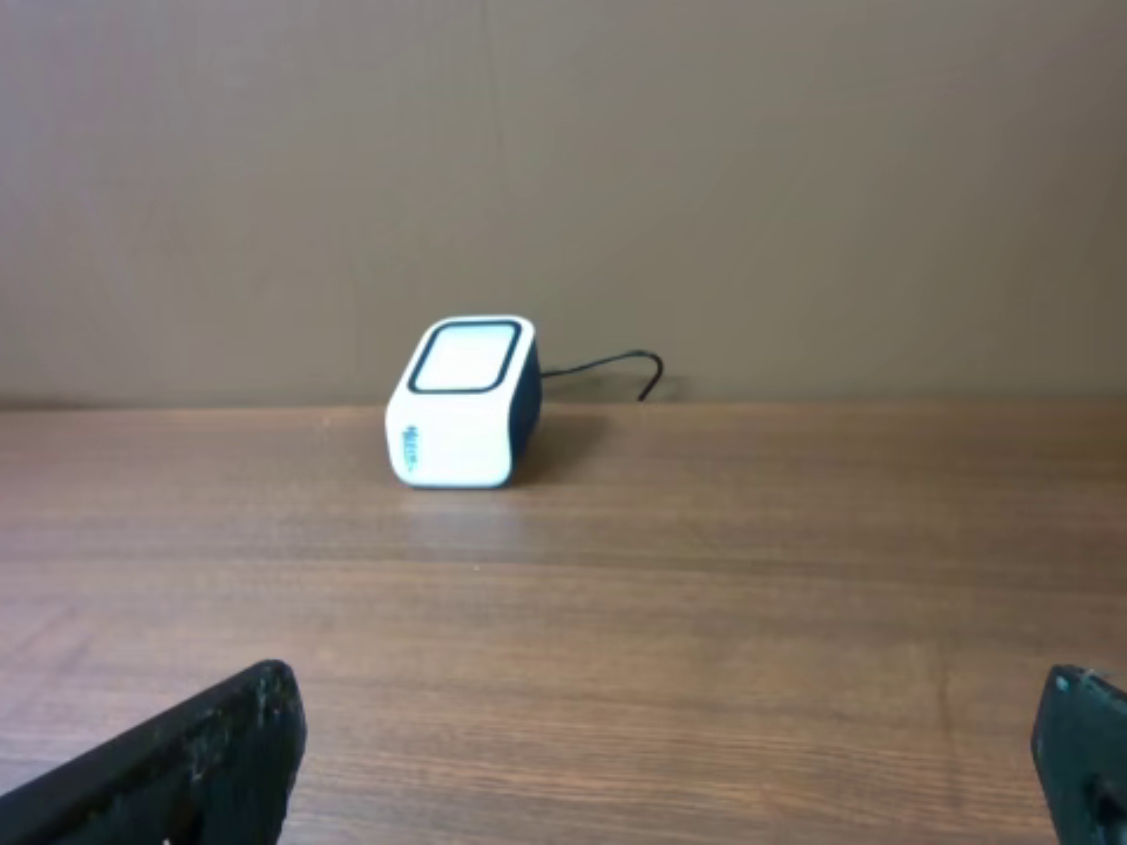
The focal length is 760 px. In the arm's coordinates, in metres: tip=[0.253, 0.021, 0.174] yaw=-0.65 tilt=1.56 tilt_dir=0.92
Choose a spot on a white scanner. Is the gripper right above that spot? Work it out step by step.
White scanner: pixel (466, 402)
Going straight down, the gripper lands: below the image
Gap right in the image ≈ -0.149 m
Gap up in the image ≈ 0.401 m
Image right, in the arm's axes = (cos(yaw), sin(yaw)) = (cos(-0.65), sin(-0.65)) = (0.796, -0.605)
Image up, in the arm's axes = (-sin(yaw), cos(yaw)) = (0.605, 0.796)
Move = gap right × image right + gap up × image up = -0.149 × (0.796, -0.605) + 0.401 × (0.605, 0.796) = (0.124, 0.409) m
Target = tip + move = (0.253, 0.021) + (0.124, 0.409) = (0.377, 0.430) m
Length of the move = √(0.124² + 0.409²) = 0.427 m
Lined up (within 0.02 m)? 0.427 ≥ 0.02, so no
